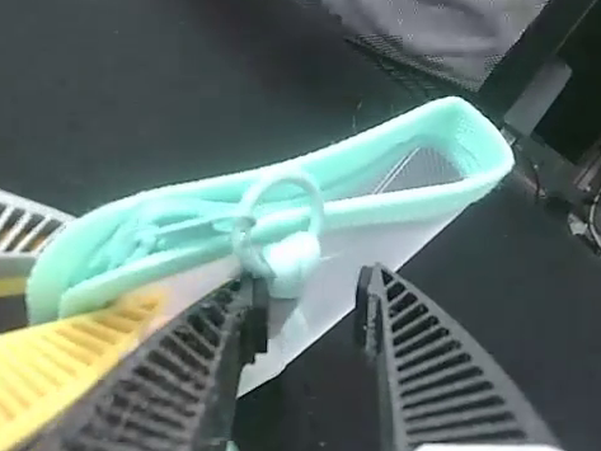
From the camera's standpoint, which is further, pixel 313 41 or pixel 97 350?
pixel 313 41

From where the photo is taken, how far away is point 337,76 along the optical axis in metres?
0.510

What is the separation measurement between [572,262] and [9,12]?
0.483 meters

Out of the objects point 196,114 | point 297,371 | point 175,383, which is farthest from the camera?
point 196,114

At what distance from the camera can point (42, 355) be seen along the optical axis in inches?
4.89

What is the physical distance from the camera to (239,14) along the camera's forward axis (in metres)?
0.525

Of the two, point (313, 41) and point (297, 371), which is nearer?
point (297, 371)

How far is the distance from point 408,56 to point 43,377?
67.5 centimetres

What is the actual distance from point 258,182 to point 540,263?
0.374 m

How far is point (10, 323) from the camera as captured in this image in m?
0.314

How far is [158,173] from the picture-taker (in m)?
0.397

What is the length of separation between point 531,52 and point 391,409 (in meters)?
0.623

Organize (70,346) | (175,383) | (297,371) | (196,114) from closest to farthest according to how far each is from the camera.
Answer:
(175,383)
(70,346)
(297,371)
(196,114)

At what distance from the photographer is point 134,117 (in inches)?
16.56

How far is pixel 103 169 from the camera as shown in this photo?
0.387 m

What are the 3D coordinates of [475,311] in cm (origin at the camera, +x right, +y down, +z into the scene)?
(12.3, 6.1, 40.3)

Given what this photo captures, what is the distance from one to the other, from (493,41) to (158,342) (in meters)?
0.637

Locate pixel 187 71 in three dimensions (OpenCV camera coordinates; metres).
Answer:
(-0.091, -0.124, 0.463)

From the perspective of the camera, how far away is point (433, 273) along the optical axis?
41.2cm

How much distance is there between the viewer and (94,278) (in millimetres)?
135

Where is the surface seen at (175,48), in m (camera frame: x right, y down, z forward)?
(-0.103, -0.146, 0.476)

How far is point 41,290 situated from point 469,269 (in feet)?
1.113

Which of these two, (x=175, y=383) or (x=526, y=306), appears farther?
(x=526, y=306)
